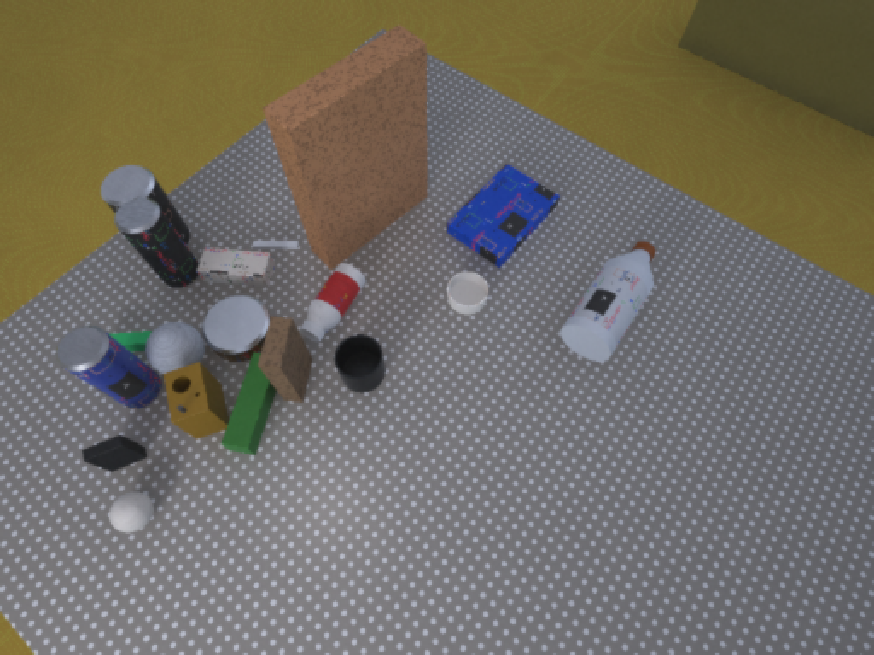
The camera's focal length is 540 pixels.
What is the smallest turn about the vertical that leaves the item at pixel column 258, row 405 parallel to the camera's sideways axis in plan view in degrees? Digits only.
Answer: 80
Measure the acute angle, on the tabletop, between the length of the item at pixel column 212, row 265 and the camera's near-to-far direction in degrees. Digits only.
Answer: 86
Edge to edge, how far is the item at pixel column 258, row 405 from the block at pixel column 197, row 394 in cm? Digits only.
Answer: 1
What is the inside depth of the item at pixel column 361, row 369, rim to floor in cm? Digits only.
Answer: 5
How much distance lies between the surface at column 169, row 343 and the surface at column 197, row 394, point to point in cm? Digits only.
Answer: 8
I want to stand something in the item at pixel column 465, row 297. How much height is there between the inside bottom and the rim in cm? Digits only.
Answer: 2
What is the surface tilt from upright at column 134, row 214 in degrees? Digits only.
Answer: 90
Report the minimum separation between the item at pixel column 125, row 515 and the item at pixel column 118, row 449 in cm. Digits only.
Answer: 4
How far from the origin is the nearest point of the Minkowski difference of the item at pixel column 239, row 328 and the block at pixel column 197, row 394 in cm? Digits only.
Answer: 3
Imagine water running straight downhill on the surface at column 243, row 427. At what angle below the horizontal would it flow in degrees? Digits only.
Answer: 1
